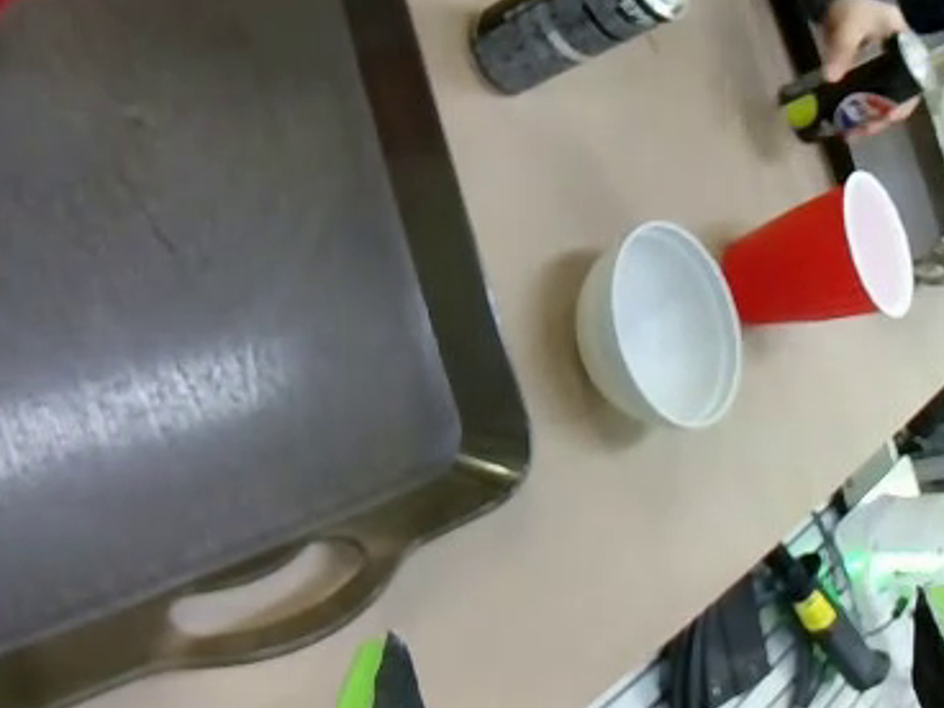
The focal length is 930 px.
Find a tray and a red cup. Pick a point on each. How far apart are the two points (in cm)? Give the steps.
Tray: at (152, 329), depth ~ 31.9 cm
Red cup: at (832, 260), depth ~ 54.7 cm
Difference in the image plane ~ 30.6 cm
Depth difference = 54.7 - 31.9 = 22.8 cm
Distance = sqrt(difference in the image plane**2 + depth difference**2) = sqrt(30.6**2 + 22.8**2) = 38.2 cm
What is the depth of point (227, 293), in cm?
34.8
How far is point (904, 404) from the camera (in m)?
0.829
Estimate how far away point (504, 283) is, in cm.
47.1
